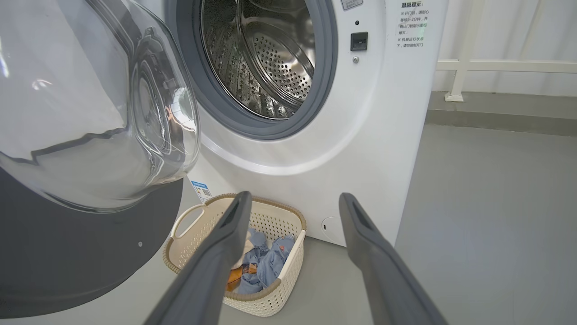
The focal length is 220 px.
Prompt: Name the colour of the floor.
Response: grey

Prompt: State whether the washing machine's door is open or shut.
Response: open

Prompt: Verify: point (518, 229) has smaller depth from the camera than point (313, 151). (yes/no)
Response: no

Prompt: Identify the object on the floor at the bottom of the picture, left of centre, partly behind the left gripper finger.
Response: a laundry basket

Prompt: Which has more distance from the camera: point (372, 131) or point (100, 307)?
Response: point (100, 307)

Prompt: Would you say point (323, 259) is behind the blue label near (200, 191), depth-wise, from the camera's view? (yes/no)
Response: no

